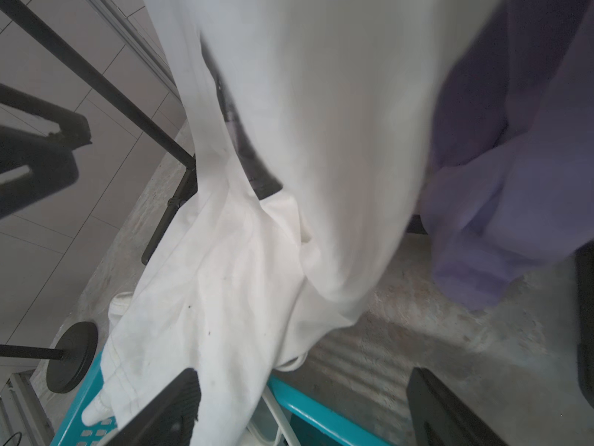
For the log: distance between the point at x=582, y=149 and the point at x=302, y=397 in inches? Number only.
7.6
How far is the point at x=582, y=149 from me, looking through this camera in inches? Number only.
3.9
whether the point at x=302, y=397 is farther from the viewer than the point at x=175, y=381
yes
